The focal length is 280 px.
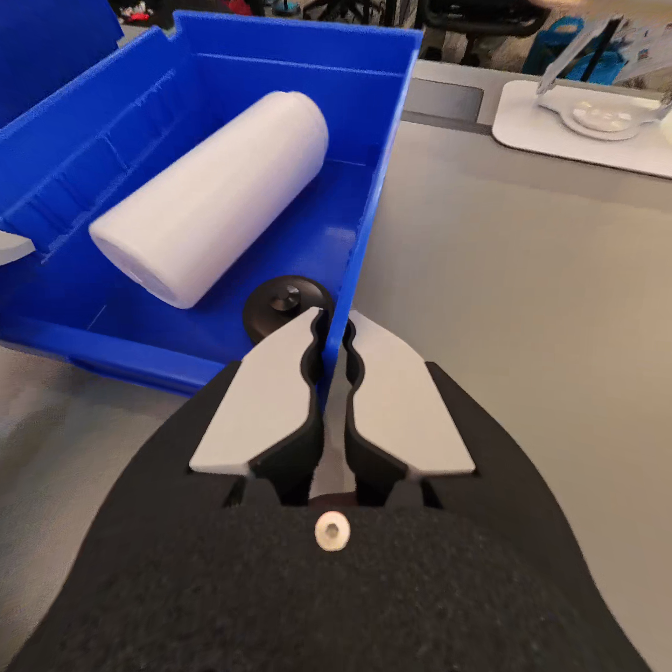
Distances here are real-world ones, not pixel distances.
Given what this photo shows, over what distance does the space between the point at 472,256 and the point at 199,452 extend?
0.835ft

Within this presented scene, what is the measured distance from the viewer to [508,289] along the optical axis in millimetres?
229

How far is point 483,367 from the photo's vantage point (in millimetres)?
197

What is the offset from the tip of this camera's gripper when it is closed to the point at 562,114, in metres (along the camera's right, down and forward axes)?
(0.272, -0.255, 0.195)

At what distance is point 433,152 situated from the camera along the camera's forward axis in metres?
0.320

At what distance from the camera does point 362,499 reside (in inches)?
6.26

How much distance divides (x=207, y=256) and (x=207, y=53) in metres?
0.220

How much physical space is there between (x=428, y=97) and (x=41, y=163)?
1.393 ft

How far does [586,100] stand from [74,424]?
623 mm

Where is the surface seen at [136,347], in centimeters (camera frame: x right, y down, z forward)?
(-10.5, 0.6, 14.8)

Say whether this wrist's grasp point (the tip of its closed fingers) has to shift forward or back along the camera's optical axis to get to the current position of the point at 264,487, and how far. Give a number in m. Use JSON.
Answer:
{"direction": "back", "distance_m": 0.085}

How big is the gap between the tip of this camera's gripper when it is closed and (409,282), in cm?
11.4

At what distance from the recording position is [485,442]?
0.226 ft

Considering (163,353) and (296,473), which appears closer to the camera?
(296,473)

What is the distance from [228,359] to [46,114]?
0.182m

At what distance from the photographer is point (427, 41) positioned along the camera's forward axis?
5.540 feet

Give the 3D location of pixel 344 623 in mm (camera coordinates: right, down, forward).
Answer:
(1, 40, 40)

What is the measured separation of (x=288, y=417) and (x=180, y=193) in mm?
173

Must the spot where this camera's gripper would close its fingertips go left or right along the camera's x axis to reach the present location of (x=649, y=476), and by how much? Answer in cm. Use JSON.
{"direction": "right", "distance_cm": 18.3}

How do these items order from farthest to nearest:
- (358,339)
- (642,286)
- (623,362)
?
(642,286) → (623,362) → (358,339)

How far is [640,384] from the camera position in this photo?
0.190 m

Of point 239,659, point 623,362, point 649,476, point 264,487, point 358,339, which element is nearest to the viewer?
point 239,659

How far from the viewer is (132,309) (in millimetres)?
220

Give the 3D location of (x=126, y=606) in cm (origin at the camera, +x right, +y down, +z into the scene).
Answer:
(-3.0, 3.9, 4.1)

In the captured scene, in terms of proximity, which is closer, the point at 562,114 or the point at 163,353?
the point at 163,353

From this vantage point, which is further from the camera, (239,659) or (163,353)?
(163,353)

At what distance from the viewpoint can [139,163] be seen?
0.228 meters
